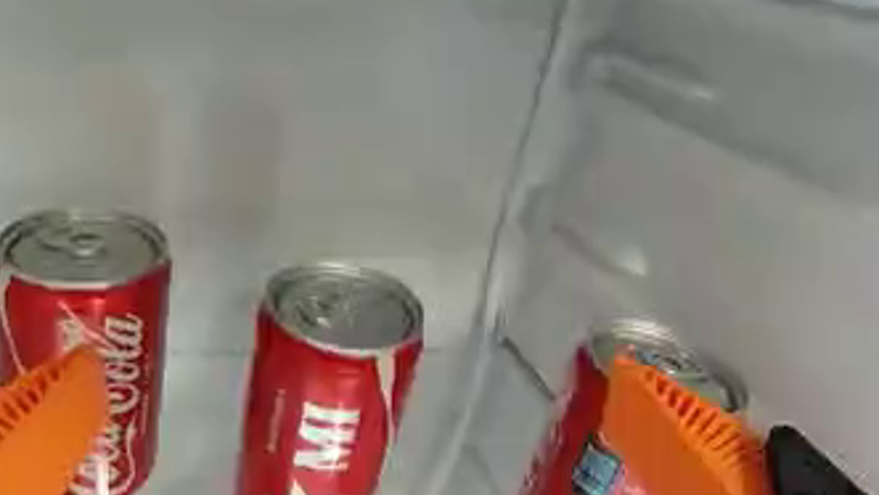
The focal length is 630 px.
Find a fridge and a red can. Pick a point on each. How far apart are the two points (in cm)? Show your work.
Fridge: at (877, 101), depth ~ 20.2 cm
Red can: at (334, 326), depth ~ 20.3 cm
Difference in the image plane ~ 19.0 cm
Depth difference = 20.3 - 20.2 = 0.1 cm
Total distance = sqrt(difference in the image plane**2 + depth difference**2) = sqrt(19.0**2 + 0.1**2) = 19.0 cm
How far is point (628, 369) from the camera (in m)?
0.173
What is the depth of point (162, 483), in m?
0.387
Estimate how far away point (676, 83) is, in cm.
27.9
